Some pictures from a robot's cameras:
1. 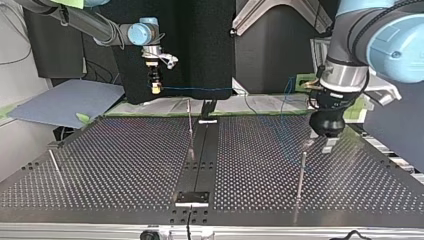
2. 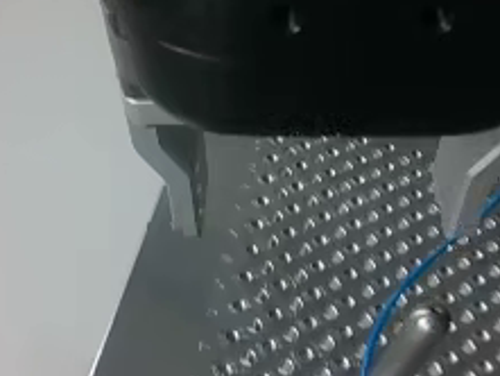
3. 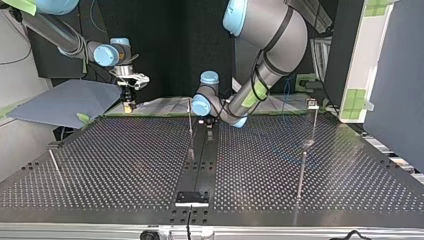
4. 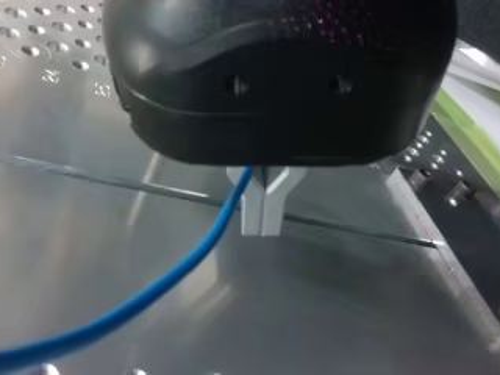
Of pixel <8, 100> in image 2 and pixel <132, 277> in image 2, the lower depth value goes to pixel <132, 277> in image 2.
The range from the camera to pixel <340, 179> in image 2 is 17.9 in.
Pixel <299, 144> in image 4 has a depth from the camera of 3.5 in.
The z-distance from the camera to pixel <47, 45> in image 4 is 7.9 in.
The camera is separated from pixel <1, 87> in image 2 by 19.4 in.
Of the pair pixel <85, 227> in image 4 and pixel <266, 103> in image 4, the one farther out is pixel <85, 227> in image 4.
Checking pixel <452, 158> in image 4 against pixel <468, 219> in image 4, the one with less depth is pixel <468, 219> in image 4.
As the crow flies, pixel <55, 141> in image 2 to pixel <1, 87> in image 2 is 2.7 in.
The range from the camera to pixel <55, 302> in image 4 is 4.5 in.
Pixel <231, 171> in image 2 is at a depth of 17.4 in.
